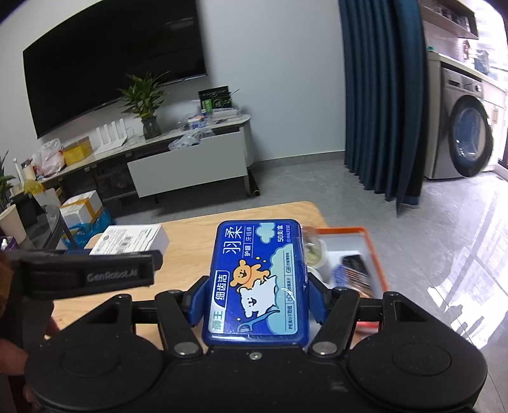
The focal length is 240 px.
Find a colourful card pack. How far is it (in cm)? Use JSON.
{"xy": [258, 299], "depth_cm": 11.0}
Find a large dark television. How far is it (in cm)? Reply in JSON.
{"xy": [87, 57], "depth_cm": 95.1}
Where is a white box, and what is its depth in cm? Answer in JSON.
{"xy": [119, 238], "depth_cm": 19.6}
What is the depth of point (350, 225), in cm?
107.5
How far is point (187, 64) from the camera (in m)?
1.147
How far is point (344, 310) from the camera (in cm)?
7.7
